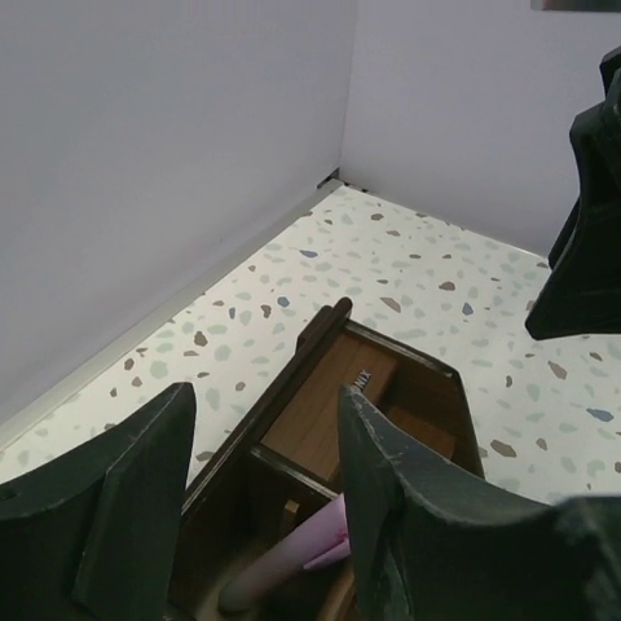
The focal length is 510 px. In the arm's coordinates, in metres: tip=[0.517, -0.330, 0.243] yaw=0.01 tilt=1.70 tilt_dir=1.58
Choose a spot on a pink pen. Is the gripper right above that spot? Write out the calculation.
Pink pen: at (304, 554)
Where the gripper would land: (270, 567)
Error right in the image ≈ 0.015 m
Error up in the image ≈ -0.001 m
Image right, in the arm's axes = (cos(yaw), sin(yaw)) = (cos(0.01), sin(0.01)) = (1.000, 0.010)
Image up, in the arm's axes = (-sin(yaw), cos(yaw)) = (-0.010, 1.000)
Move = error right × image right + error up × image up = 0.015 × (1.000, 0.010) + (-0.001) × (-0.010, 1.000) = (0.015, -0.001) m
New position = tip + move = (0.517, -0.330) + (0.015, -0.001) = (0.532, -0.331) m
Length of the move = √(0.015² + (-0.001)²) = 0.015 m
Lined up (within 0.02 m)? 0.015 < 0.02, so yes
